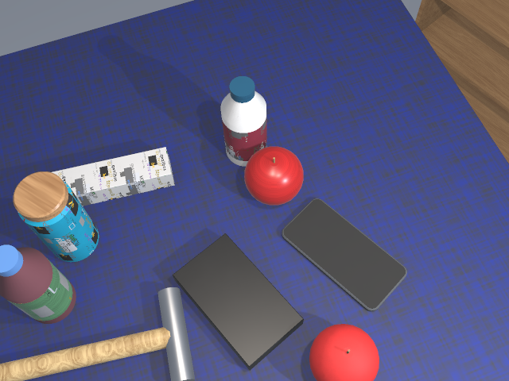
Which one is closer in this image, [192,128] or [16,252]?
[16,252]

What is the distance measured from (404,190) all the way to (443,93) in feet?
0.573

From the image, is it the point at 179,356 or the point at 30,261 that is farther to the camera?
the point at 179,356

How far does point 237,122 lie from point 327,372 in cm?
30.9

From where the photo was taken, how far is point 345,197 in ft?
2.574

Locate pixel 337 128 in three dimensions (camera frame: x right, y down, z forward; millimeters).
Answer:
(118, -89, 834)

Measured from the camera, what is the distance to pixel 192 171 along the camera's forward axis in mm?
807

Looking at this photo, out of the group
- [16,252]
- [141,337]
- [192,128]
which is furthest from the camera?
[192,128]

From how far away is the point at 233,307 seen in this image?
696 mm

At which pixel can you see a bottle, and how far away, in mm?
(35, 284), 624 mm

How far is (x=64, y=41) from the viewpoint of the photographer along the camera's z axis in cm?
91.7

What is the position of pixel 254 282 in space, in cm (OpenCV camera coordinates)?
(0.0, 11.2, 70.9)

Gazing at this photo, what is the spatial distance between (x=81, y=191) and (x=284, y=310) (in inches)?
11.89

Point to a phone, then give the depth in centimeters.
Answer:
[344,254], 73.9 centimeters

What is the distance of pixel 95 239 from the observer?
0.744 m

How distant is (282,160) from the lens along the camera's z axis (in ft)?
2.402

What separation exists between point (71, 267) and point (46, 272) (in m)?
0.114

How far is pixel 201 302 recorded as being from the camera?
0.700 m

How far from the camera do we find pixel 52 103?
0.865m
